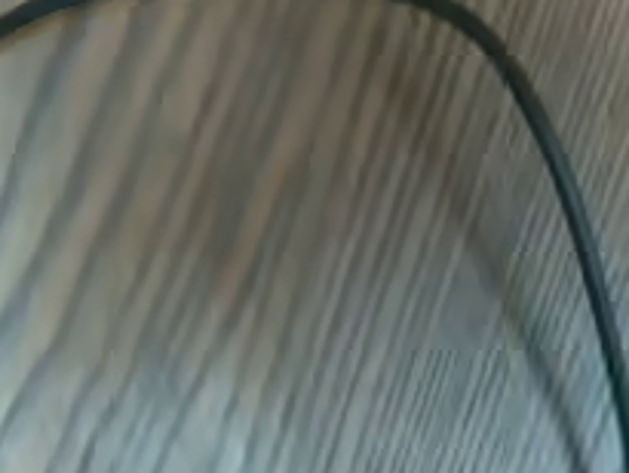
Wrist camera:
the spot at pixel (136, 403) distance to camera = 8.7 inches
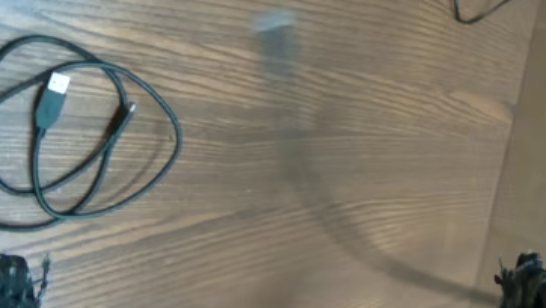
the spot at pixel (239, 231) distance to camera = 20.6 inches
